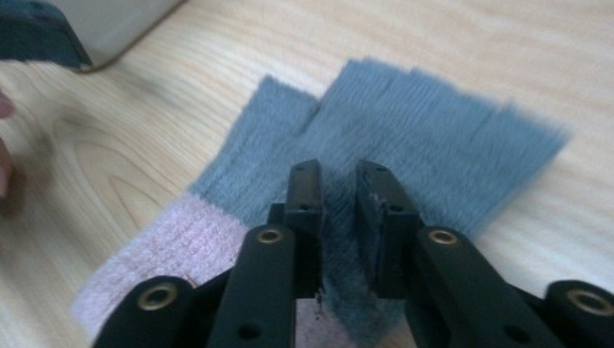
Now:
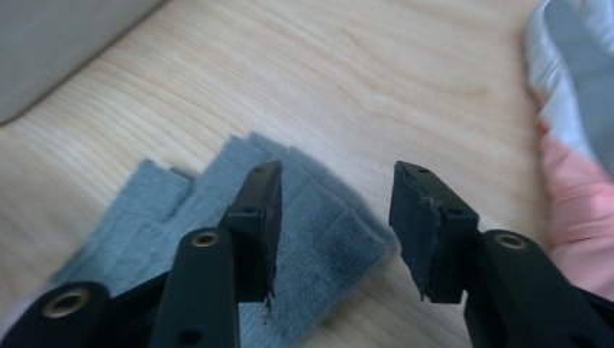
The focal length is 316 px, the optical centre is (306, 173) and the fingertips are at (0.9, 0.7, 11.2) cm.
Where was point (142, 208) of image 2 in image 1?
[271, 122]
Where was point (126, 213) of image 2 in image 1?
[252, 132]
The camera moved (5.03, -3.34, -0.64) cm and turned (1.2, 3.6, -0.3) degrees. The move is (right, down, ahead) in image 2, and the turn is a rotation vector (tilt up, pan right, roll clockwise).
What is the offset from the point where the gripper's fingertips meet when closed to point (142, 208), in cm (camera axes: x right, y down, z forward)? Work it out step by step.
Match in image 1: (271, 122)
Lens distortion: small
Corrected for the turn = (271, 122) rotated by (-1.2, -3.6, 0.3) degrees = (251, 128)
Disparity in x = 251 - 142 = 109 px
Pixels from centre = 251 - 306 = -55 px
Depth = (focal length * move right - pixels from centre * move ahead) / disparity = (316 * 5.03 - (-55) * (-0.64)) / 109 = (1589.48 - 35.2) / 109 = 1554.28 / 109 = 14.3 cm
Right of the camera = (x - centre x) * depth / focal length = (142 - 306) * 14.3 / 316 = -7.4 cm
Down from the camera = (y - centre y) * depth / focal length = (208 - 173) * 14.3 / 316 = 1.6 cm
From the fingertips = (right, down, depth) - fingertips = (-7.4, 1.6, 14.3) - (0.9, 0.7, 11.2) = (-8.3, 0.9, 3.1) cm
Between the fingers? no
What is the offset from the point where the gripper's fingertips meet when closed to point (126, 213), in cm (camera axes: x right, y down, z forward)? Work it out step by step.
Match in image 1: (252, 132)
Lens distortion: small
Corrected for the turn = (252, 132) rotated by (-1.2, -3.6, 0.3) degrees = (232, 138)
Disparity in x = 232 - 126 = 106 px
Pixels from centre = 232 - 306 = -74 px
Depth = (focal length * move right - pixels from centre * move ahead) / disparity = (316 * 5.03 - (-74) * (-0.64)) / 106 = (1589.48 - 47.36) / 106 = 1542.12 / 106 = 14.5 cm
Right of the camera = (x - centre x) * depth / focal length = (126 - 306) * 14.5 / 316 = -8.3 cm
Down from the camera = (y - centre y) * depth / focal length = (213 - 173) * 14.5 / 316 = 1.8 cm
From the fingertips = (right, down, depth) - fingertips = (-8.3, 1.8, 14.5) - (0.9, 0.7, 11.2) = (-9.2, 1.1, 3.3) cm
Between the fingers? no
